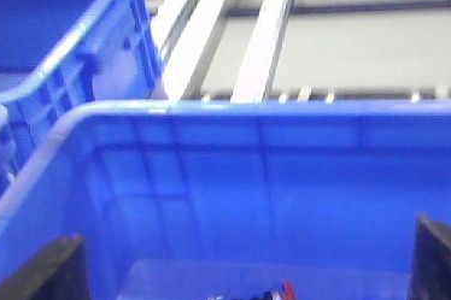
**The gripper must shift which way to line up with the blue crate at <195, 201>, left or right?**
Left.

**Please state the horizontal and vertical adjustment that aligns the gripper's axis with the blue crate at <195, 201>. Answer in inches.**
Left by 1.5 inches and down by 6.4 inches.

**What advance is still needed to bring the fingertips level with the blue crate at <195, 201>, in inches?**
12.4 inches.

